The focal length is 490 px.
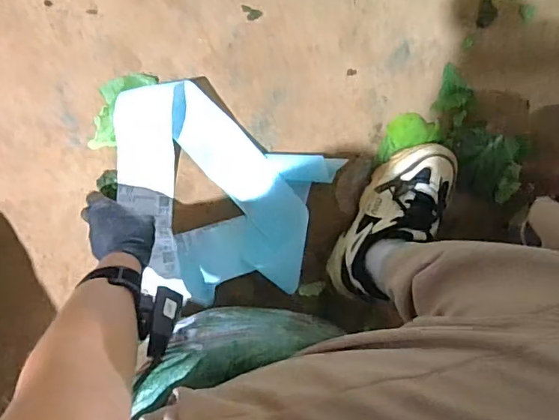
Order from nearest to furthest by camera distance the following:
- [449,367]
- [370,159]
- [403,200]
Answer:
[449,367] < [403,200] < [370,159]

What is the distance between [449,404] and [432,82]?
1.601 ft

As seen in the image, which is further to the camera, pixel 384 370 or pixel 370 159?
pixel 370 159

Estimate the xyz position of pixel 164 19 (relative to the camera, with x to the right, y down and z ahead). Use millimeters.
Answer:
(-148, -246, 634)

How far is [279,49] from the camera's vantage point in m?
0.65

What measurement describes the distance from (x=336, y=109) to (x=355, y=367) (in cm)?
40.6

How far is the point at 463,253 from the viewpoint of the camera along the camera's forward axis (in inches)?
15.80

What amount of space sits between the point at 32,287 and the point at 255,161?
347mm

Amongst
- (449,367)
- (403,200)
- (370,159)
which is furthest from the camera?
(370,159)

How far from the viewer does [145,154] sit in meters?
0.64

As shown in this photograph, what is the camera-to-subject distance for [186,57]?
643mm

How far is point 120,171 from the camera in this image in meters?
0.65

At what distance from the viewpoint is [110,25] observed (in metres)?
0.63

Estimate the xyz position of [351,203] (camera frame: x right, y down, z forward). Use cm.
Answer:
(10.0, -0.9, 67.9)

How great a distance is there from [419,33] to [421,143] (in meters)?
0.15

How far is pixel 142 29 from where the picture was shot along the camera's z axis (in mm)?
633

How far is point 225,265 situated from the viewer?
0.65 meters

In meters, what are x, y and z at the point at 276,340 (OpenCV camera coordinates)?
(-0.003, 0.127, 0.477)

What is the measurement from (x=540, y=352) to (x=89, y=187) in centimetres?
55.9

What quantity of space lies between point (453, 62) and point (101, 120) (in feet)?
1.56

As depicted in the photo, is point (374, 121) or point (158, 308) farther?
point (374, 121)

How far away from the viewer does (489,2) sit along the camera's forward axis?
0.66m

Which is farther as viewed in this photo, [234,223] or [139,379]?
[234,223]
